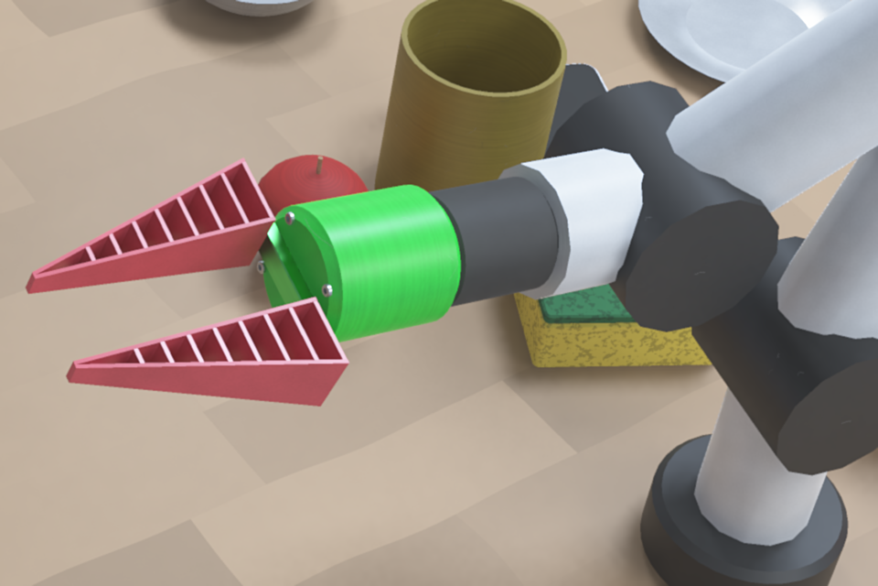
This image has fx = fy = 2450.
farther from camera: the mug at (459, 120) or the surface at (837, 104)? The mug at (459, 120).
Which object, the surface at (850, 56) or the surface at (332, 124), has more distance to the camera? The surface at (332, 124).
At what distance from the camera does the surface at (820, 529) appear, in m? Approximately 1.16m.
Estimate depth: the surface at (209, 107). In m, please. Approximately 1.38m.
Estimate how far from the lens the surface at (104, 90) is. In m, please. Approximately 1.37m.
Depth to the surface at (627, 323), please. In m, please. Approximately 1.25m.
